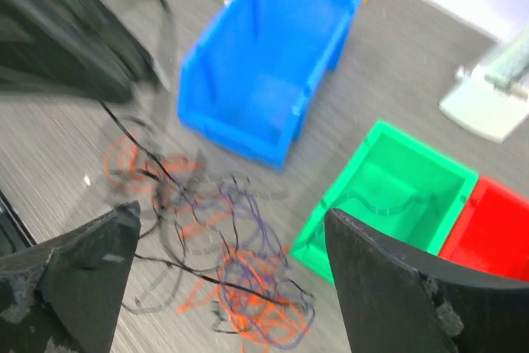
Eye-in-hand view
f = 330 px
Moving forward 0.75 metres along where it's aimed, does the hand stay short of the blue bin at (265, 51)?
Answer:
no
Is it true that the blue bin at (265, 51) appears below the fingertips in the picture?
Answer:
no
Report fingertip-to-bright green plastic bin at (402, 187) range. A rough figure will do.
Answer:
about 0.35 metres
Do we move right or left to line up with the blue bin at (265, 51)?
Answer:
right
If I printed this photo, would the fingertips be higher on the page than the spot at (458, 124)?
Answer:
no
